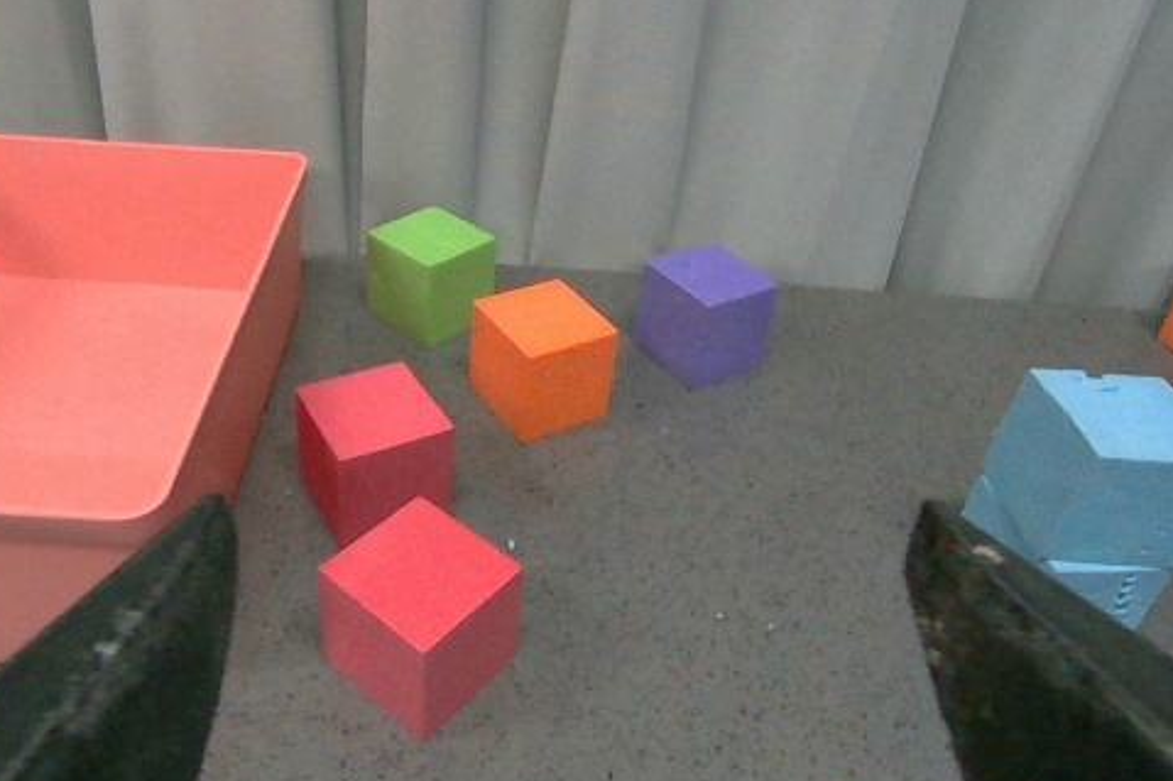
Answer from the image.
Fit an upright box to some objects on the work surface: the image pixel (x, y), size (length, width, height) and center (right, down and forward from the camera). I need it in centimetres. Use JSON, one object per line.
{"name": "pink cube", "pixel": [419, 613], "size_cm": [6.1, 5.8, 5.9], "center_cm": [-6.7, 9.7, 39.9]}

